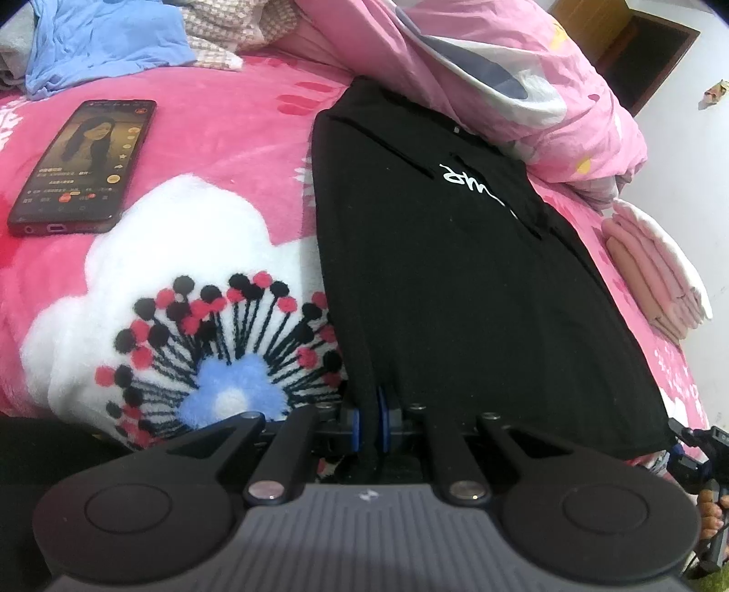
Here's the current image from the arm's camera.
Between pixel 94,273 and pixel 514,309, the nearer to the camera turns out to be pixel 94,273.
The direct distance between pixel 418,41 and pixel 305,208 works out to 40 centimetres.
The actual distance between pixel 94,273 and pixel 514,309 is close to 27 centimetres.
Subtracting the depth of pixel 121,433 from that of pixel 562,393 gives 9 centimetres.
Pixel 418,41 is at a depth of 39 centimetres.
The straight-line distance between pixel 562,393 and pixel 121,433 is 28 centimetres.
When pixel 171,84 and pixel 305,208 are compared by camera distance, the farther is pixel 171,84.
